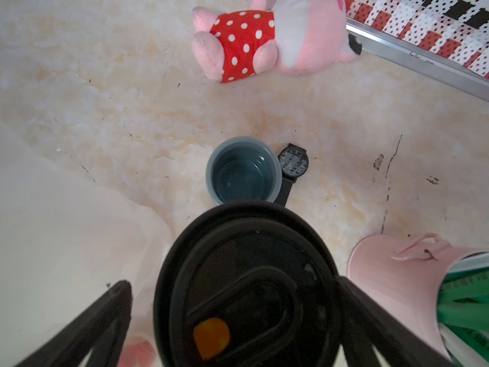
Calling sorted(objects, key=lambda o: o.y) on pixel coordinates with y pointing down, which is last, the pink plush or the short grey-blue cup?
Answer:
the short grey-blue cup
In the camera image, if the gripper moves a little to the right, is it moving toward or away from the pink plush?
Answer:
toward
If the picture were mirrored top-to-bottom, would the pink plush then sit nearer the bottom edge than the short grey-blue cup?
Answer:
yes
